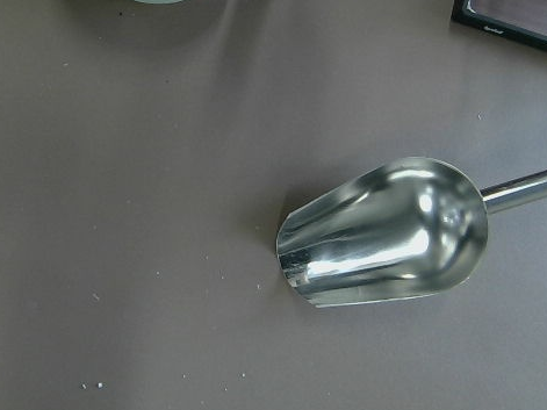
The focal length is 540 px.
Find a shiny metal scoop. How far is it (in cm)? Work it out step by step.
Pixel: (398, 232)
Endpoints: (433, 160), (446, 288)
Size in pixels = √((446 - 433)² + (288 - 160)²) = 129 px
True size ≈ 9.2 cm
Depth = focal length × true size / size in pixels = 540 × 9.2 / 129 = 38.5 cm
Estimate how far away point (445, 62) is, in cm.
44.4
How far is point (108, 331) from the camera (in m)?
0.39
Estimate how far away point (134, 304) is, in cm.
39.1
